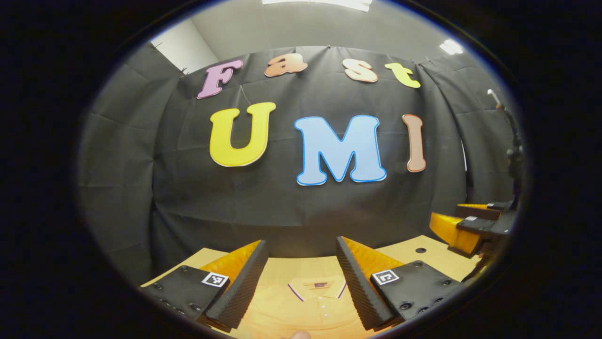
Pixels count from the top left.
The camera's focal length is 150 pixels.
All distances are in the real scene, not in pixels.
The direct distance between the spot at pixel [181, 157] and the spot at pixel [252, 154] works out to 44.9 centimeters.
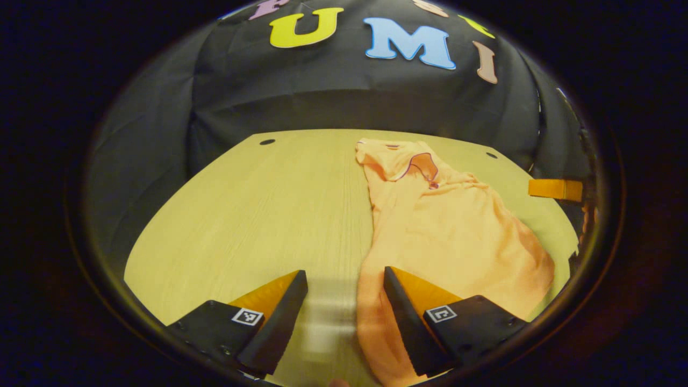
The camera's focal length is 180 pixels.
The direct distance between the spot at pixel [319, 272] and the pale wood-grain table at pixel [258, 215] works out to 14.9 centimeters.
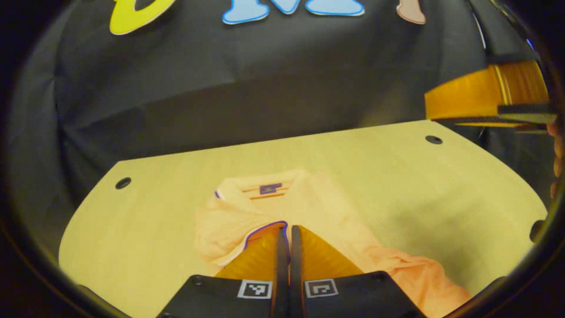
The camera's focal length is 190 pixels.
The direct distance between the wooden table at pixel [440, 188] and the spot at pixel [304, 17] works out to 55.4 centimeters.
